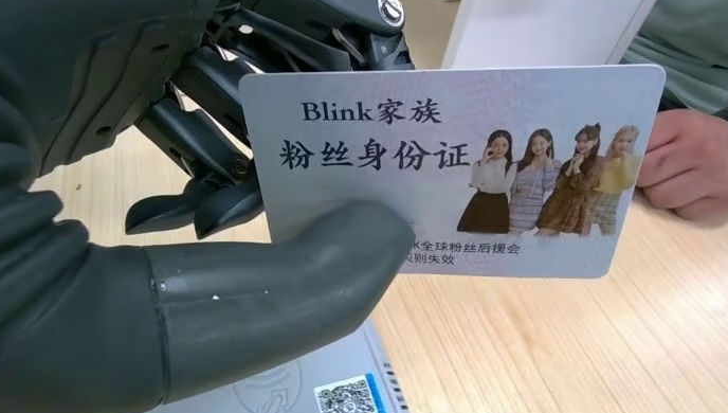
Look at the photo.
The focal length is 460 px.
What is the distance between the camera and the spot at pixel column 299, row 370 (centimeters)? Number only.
19.2
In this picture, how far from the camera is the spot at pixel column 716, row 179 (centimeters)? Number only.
33.7
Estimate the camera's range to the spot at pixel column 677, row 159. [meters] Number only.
0.339
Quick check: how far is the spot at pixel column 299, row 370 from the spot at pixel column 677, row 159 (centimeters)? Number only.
32.1
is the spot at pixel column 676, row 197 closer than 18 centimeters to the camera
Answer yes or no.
No
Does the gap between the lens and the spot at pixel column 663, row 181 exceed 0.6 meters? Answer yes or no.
No
